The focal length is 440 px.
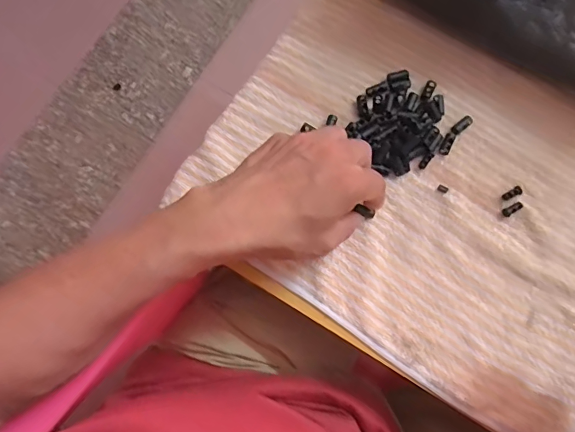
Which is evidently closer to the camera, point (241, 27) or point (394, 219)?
point (394, 219)

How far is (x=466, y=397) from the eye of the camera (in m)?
0.330

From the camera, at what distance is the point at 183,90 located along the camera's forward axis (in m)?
0.958

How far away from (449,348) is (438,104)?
8.10 inches

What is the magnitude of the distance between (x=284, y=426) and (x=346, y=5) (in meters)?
0.373

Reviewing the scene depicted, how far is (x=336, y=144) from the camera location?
31.2 centimetres

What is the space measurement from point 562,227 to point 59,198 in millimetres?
880

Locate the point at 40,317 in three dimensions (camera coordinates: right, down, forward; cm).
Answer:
(-16.1, 6.6, 28.5)

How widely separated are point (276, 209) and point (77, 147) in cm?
79.6

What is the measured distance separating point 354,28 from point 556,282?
0.932 feet

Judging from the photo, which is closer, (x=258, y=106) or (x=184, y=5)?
(x=258, y=106)

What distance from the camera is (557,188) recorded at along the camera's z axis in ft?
1.233

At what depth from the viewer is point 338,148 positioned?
1.007 feet

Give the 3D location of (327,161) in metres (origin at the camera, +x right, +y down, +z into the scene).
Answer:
(0.026, -0.036, 0.291)

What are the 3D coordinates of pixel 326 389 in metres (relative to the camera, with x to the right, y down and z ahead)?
(0.034, 0.151, 0.382)

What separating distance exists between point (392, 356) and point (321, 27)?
0.299 meters

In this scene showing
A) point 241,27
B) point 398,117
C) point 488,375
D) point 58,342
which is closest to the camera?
point 58,342

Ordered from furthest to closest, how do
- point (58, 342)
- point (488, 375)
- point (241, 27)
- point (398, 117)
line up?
point (241, 27) > point (398, 117) > point (488, 375) > point (58, 342)

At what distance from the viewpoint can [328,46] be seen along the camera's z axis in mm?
409

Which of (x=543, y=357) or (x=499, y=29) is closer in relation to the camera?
(x=543, y=357)

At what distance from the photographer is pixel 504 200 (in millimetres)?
372

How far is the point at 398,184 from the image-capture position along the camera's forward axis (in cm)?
37.4

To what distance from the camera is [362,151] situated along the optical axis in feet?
1.072
